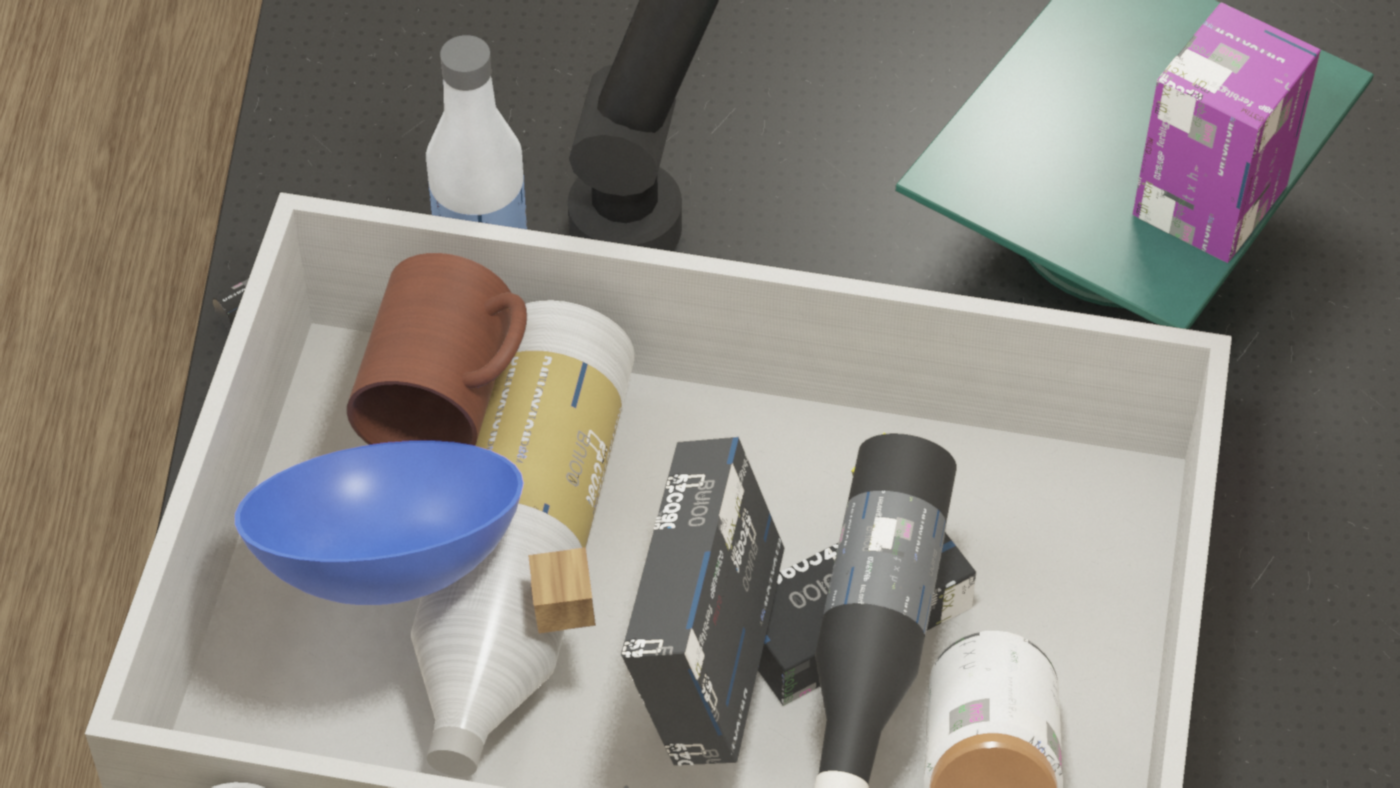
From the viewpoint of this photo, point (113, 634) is 2.7 m away.
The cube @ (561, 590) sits 1.7 m from the camera.
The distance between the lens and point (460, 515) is 1.8 m.
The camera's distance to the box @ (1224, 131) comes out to 1.8 m.
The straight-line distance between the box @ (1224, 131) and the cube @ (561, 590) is 0.5 m.
